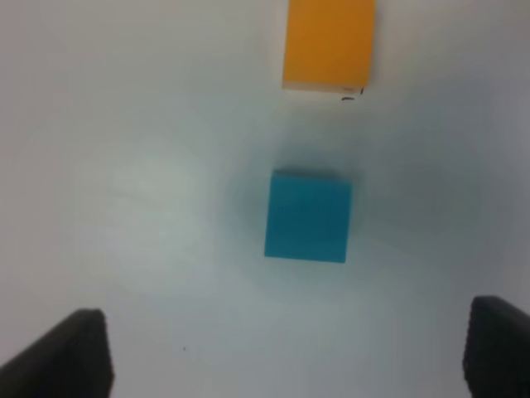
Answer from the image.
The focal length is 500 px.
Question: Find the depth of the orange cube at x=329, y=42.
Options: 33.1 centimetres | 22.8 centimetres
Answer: 22.8 centimetres

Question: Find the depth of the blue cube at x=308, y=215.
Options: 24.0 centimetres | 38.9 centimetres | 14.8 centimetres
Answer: 24.0 centimetres

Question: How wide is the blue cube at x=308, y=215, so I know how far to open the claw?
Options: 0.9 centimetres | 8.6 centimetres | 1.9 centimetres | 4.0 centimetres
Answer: 4.0 centimetres

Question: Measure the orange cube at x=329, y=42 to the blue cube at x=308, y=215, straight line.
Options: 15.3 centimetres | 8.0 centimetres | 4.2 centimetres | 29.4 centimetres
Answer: 8.0 centimetres

